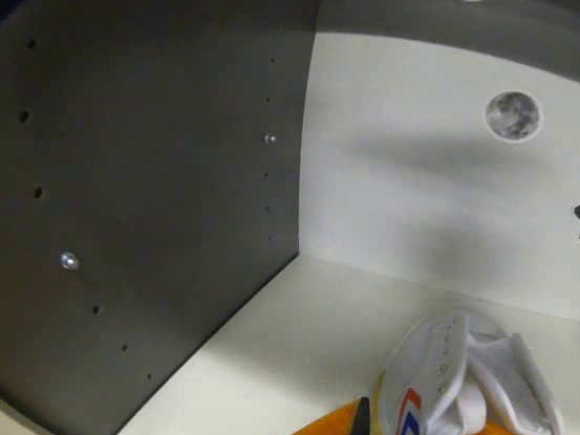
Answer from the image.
The distance between the lens and pixel (565,295) is 22 cm.
For pixel (258,295) versus pixel (339,350), the deeper object is pixel (258,295).
The actual distance between pixel (258,295) and pixel (386,295) is close to 12 cm.
